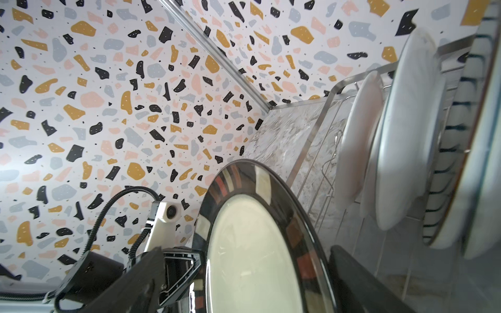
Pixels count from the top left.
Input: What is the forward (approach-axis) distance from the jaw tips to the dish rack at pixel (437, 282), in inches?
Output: 2.2 in forward.
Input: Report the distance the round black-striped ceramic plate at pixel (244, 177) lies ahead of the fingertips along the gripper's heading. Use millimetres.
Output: 91 mm from the fingertips.
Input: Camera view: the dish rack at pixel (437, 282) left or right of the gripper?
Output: It's right for the dish rack at pixel (437, 282).
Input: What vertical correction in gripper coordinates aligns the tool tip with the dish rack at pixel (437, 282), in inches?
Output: It's 4.7 in down.
